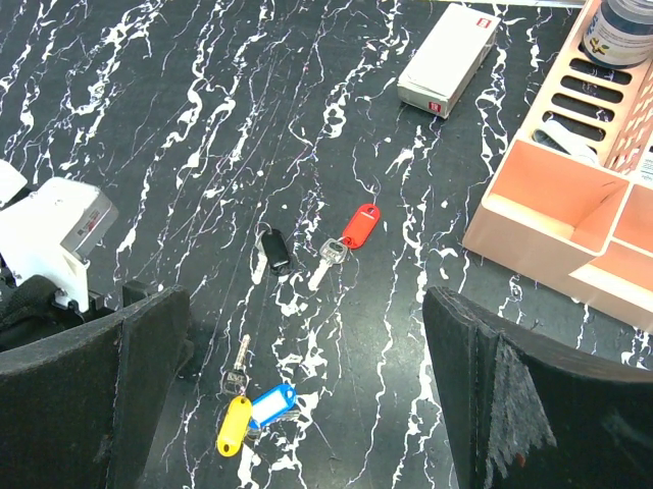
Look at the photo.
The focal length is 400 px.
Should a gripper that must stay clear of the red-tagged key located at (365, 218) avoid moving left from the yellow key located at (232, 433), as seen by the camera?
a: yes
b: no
b: no

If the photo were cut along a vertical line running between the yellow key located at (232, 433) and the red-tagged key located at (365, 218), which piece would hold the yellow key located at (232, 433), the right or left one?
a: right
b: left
b: left

